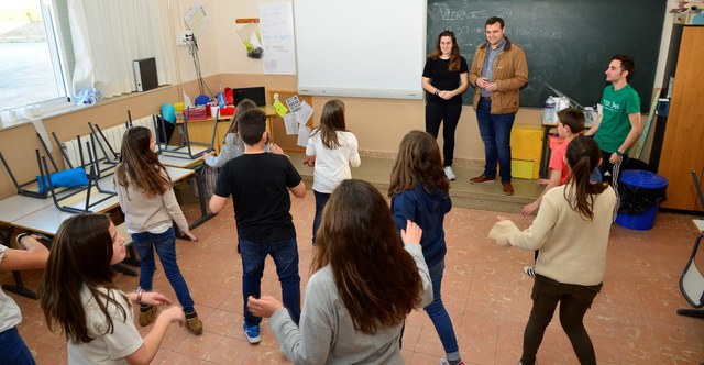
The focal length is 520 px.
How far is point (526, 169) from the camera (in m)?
5.46
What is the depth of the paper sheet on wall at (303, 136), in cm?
542.6
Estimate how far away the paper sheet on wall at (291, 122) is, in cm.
602.3
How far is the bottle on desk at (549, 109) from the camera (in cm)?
509.0
